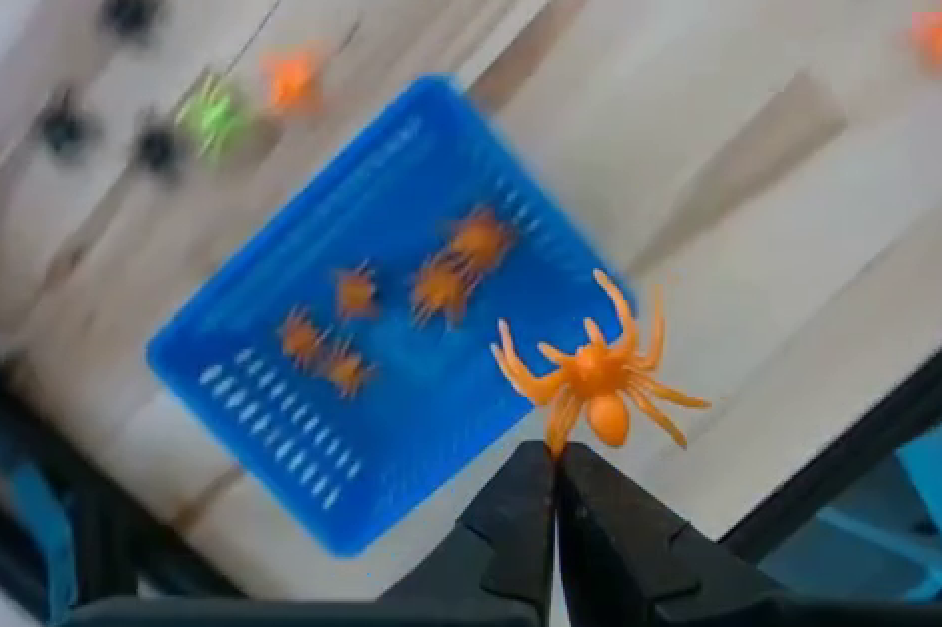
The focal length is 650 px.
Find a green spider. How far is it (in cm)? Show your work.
Pixel: (211, 117)
Opposite edges: (191, 98), (236, 139)
Size in pixels = √((236 - 191)² + (139 - 98)²) = 61 px
Real size ≈ 2.5 cm
Depth = focal length · real size / size in pixels = 650 · 2.5 / 61 = 26.6 cm
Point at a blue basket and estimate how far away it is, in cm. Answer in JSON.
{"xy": [355, 455], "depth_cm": 29.6}
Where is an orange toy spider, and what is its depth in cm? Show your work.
Pixel: (301, 337)
Opposite edges: (282, 322), (319, 353)
Size in pixels = √((319 - 282)² + (353 - 322)²) = 48 px
Real size ≈ 2.1 cm
Depth = focal length · real size / size in pixels = 650 · 2.1 / 48 = 28.4 cm
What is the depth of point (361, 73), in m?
0.27
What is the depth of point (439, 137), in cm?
25.8
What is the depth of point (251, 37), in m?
0.27
